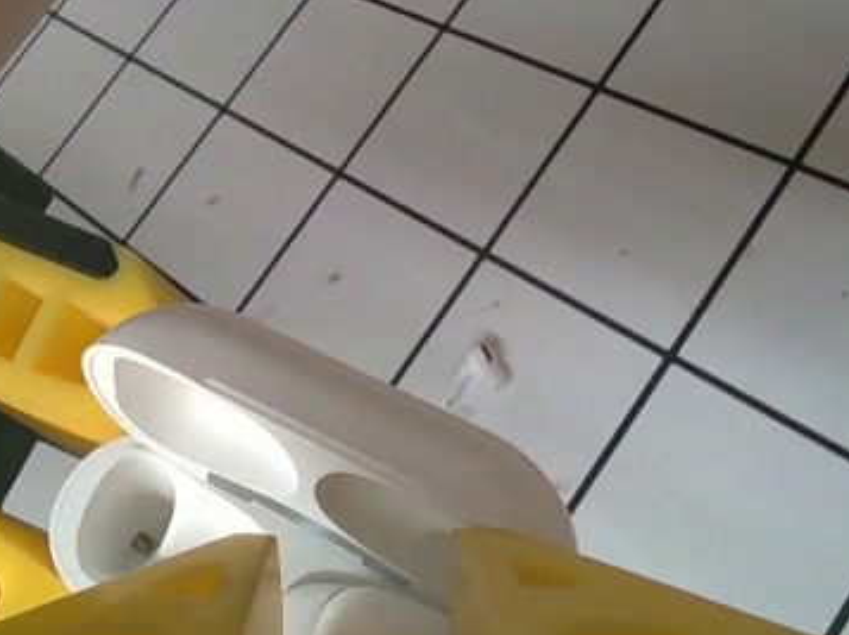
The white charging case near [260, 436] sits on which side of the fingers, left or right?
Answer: Left, that's it.
